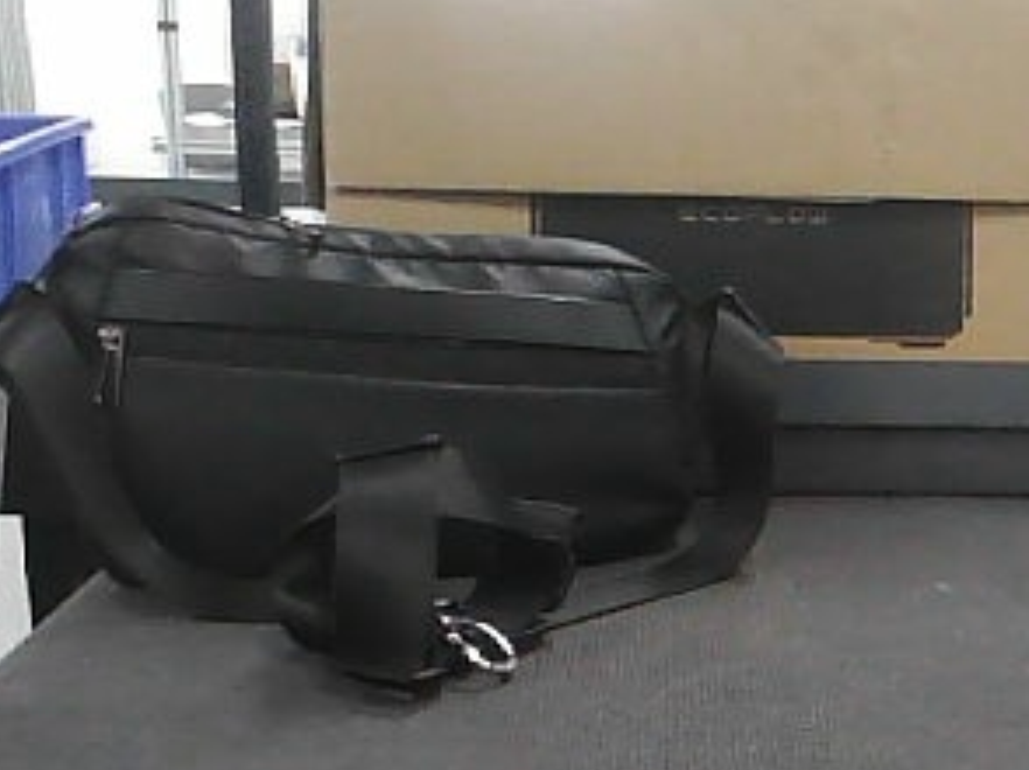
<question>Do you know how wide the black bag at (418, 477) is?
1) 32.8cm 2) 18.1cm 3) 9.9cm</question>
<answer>1</answer>
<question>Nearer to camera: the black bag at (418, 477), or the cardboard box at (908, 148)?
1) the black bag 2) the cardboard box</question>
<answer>1</answer>
